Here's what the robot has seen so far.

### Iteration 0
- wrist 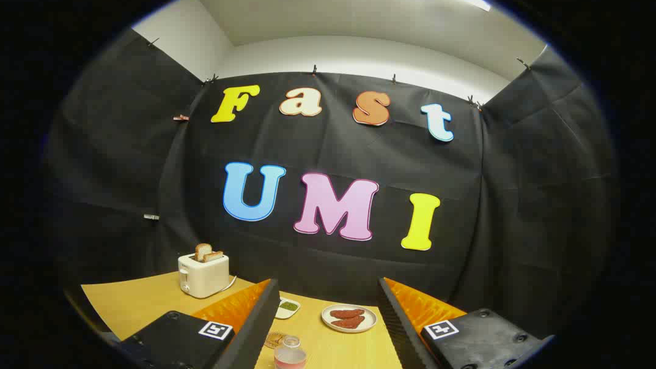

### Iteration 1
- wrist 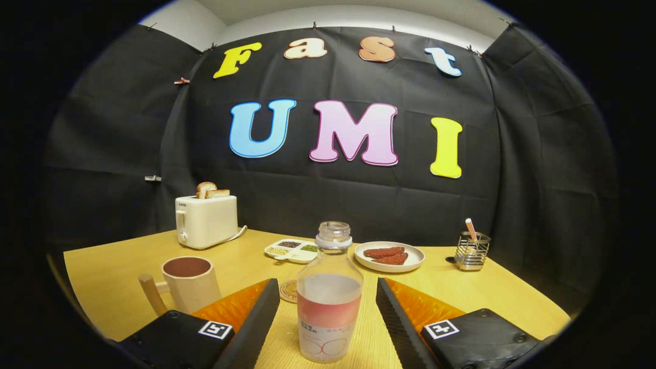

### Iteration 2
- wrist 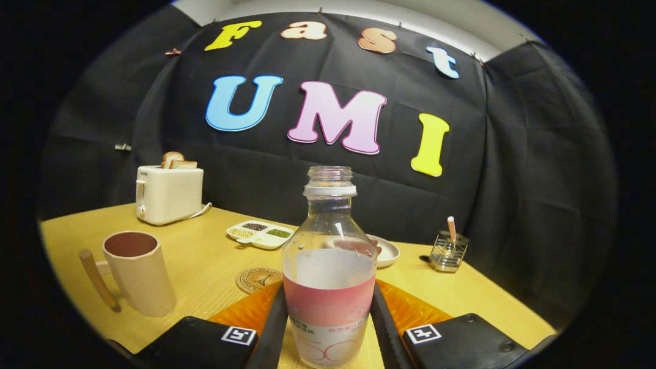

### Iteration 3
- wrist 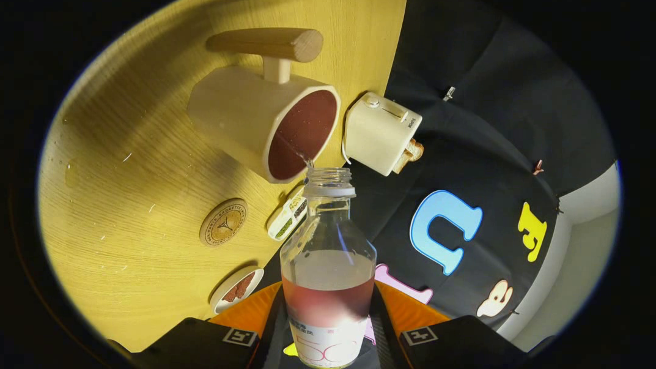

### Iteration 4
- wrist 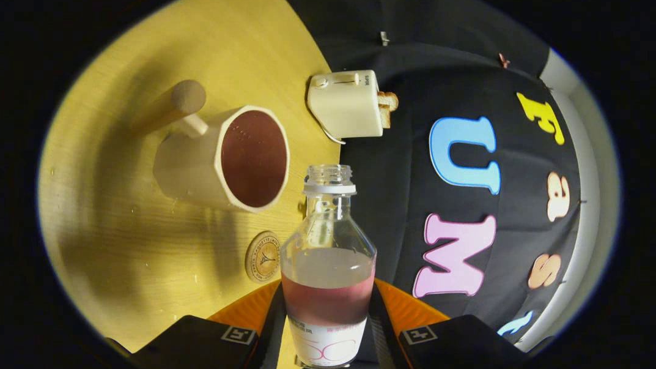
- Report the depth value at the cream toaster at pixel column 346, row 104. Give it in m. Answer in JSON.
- {"answer_m": 0.390}
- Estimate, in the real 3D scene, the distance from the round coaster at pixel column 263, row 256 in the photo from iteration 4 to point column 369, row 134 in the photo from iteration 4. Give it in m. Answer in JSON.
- {"answer_m": 0.432}
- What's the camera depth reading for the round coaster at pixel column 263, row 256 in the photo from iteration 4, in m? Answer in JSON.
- {"answer_m": 0.252}
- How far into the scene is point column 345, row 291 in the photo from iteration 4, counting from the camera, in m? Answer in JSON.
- {"answer_m": 0.088}
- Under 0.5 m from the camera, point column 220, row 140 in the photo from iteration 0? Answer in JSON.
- {"answer": false}
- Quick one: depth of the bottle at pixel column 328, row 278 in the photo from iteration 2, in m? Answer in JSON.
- {"answer_m": 0.093}
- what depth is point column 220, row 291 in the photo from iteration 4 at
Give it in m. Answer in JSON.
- {"answer_m": 0.174}
